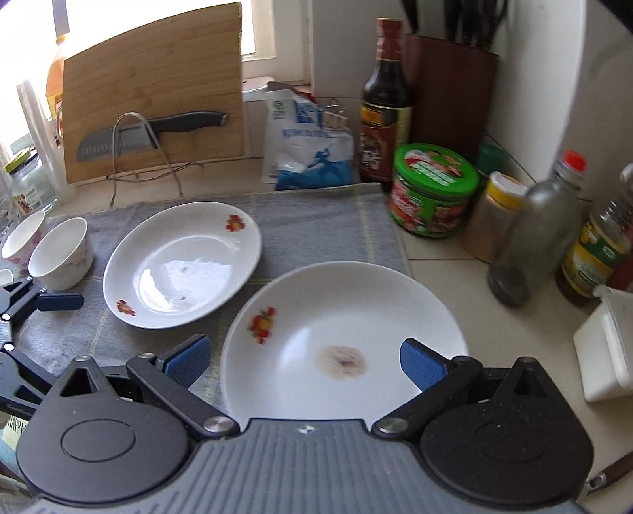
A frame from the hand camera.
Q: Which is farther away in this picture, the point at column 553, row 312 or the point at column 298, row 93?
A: The point at column 298, row 93
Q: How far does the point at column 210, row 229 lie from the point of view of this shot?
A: Around 33.5 cm
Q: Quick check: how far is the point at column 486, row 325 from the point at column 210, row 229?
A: Around 31.9 cm
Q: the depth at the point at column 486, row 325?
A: Around 24.7 cm
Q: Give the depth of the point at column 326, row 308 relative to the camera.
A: Around 25.7 cm
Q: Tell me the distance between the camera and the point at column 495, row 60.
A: Around 24.0 cm
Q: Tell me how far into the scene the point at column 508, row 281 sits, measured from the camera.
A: Around 24.8 cm
